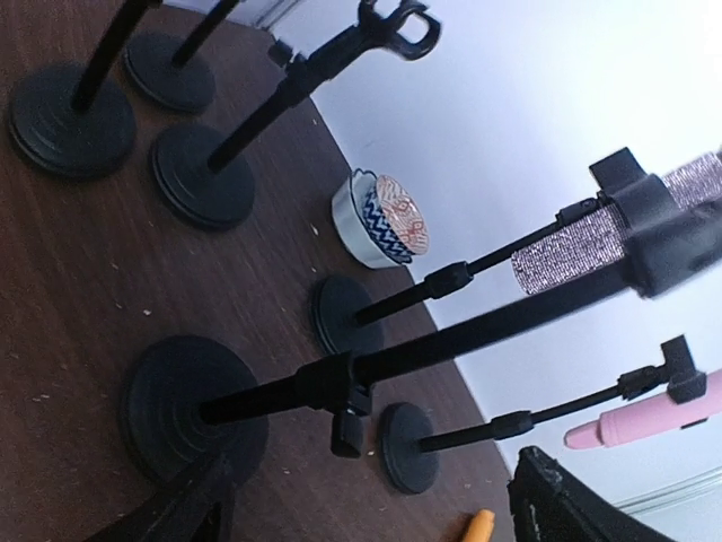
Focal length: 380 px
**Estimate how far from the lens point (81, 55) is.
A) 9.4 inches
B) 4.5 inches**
A

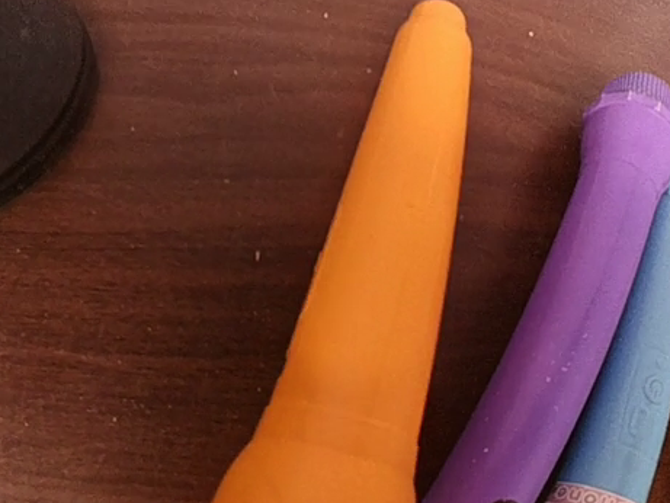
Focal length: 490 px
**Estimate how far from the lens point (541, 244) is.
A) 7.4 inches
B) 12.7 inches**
A

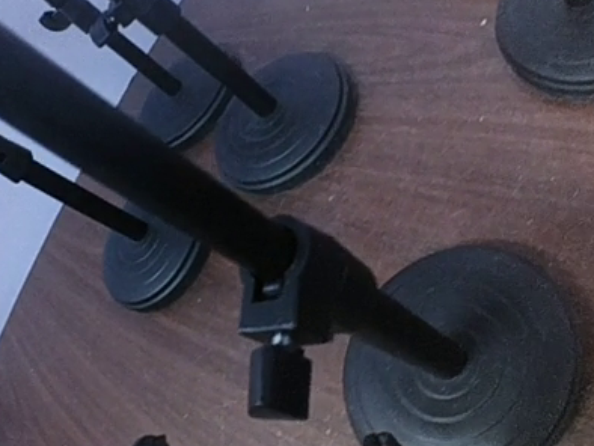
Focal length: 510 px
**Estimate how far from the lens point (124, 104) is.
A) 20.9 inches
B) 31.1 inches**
A

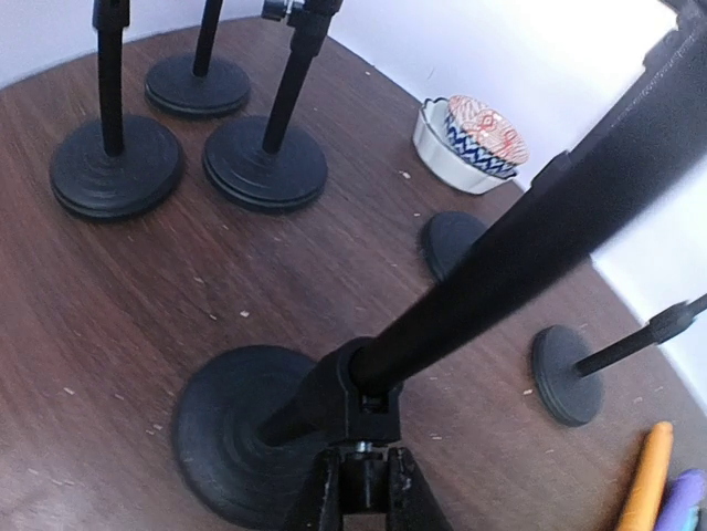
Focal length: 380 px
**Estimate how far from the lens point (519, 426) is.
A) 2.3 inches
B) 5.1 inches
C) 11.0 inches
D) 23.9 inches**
C

